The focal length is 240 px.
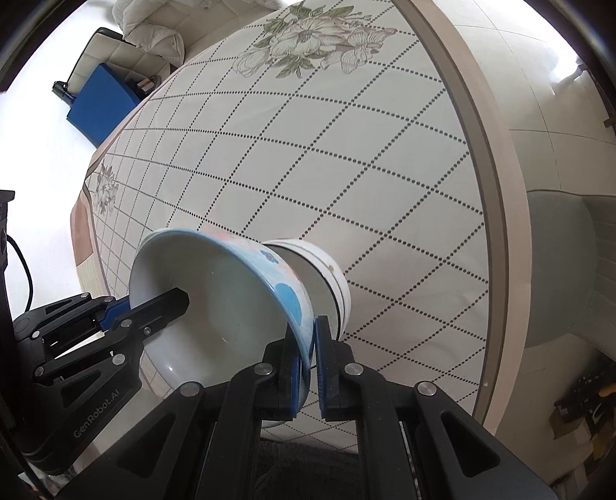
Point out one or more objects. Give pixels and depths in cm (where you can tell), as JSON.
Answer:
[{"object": "blue box", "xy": [100, 104]}, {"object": "bowl", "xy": [227, 304], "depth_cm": 15.3}, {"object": "padded chair", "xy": [562, 265]}]

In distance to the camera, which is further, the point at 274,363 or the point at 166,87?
the point at 166,87

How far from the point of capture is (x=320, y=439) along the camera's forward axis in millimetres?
314

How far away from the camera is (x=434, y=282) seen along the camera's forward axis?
20.5 centimetres

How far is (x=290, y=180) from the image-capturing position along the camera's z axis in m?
0.235

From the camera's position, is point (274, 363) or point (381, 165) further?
point (381, 165)

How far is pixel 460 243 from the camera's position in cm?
18.8

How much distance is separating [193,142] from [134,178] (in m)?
0.178

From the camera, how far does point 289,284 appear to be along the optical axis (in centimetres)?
10.0

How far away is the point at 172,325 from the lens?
13.8 centimetres

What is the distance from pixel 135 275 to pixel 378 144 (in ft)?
0.726

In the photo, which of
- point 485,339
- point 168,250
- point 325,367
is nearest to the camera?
point 325,367

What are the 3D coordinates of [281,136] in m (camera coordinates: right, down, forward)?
(-0.026, -0.133, 0.227)

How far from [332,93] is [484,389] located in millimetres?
387

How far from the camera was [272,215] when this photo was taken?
0.252 m

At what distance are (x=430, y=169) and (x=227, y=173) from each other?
0.731ft

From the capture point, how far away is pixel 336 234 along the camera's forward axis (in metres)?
0.231

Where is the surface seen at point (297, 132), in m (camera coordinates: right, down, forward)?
(-0.008, -0.133, 0.220)
